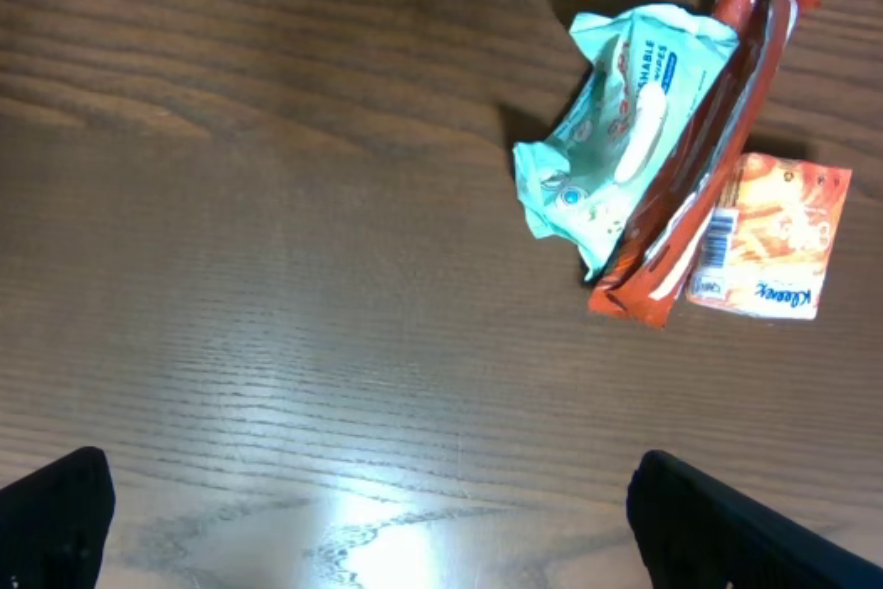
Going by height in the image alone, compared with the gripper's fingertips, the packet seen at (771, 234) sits higher.
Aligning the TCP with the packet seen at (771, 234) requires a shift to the right.
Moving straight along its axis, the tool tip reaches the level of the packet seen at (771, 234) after 16.6 cm.
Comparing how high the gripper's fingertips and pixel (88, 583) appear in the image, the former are higher.
